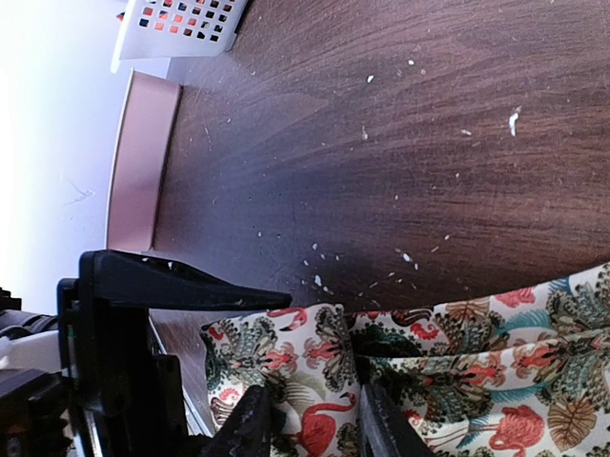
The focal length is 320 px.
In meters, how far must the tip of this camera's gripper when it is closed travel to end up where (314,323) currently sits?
0.03

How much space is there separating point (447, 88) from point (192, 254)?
0.913ft

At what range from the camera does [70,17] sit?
51.8cm

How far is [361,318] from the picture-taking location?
107mm

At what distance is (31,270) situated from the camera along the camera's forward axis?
0.54 meters

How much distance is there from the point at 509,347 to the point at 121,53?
0.980 feet

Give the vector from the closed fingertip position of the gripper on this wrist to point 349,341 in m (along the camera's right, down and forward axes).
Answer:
(0.011, -0.018, 0.006)

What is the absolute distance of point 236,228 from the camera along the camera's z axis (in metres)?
0.22

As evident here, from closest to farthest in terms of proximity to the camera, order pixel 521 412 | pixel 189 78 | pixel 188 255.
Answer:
pixel 521 412, pixel 188 255, pixel 189 78

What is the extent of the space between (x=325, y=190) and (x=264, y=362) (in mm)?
81

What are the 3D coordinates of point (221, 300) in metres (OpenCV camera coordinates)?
(-0.032, 0.027, 0.114)

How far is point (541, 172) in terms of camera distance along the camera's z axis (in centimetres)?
7.0

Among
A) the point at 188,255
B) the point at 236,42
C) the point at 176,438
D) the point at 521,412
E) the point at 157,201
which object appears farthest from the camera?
the point at 157,201

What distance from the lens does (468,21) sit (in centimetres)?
8.6

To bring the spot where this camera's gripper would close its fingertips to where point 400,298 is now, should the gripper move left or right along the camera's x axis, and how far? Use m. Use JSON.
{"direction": "right", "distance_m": 0.030}

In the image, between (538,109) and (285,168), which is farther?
(285,168)

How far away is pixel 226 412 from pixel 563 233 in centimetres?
11.6

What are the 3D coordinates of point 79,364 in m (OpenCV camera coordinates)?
(-0.097, 0.058, 0.104)

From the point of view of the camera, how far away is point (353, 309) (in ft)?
0.41

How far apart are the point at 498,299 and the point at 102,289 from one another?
135 millimetres

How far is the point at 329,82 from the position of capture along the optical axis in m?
0.15

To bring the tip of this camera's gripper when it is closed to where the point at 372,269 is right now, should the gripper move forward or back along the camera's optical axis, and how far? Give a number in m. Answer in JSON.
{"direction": "forward", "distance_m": 0.026}

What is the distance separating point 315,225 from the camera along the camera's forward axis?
0.487ft

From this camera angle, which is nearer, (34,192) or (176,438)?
(176,438)

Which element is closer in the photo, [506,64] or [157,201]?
[506,64]

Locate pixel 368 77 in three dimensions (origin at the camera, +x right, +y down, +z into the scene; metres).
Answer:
(0.025, -0.063, 0.126)

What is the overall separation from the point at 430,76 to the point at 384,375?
0.10 m
